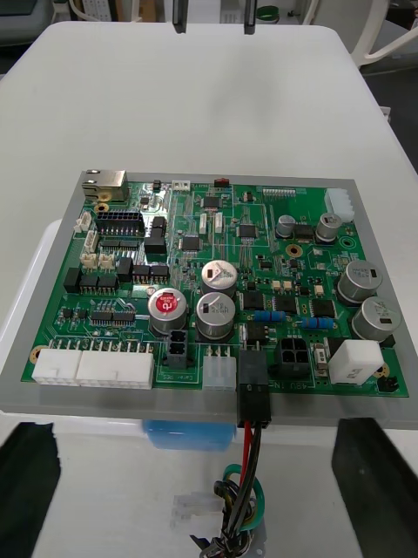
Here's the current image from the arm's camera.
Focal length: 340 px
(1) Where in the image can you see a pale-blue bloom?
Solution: Not in view.
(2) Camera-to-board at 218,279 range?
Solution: 16.6 cm.
